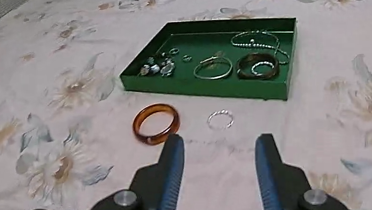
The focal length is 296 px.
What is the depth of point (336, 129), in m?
0.36
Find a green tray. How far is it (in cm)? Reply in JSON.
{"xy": [205, 88], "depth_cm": 46.9}
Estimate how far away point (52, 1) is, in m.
1.25
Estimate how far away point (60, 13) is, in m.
1.04
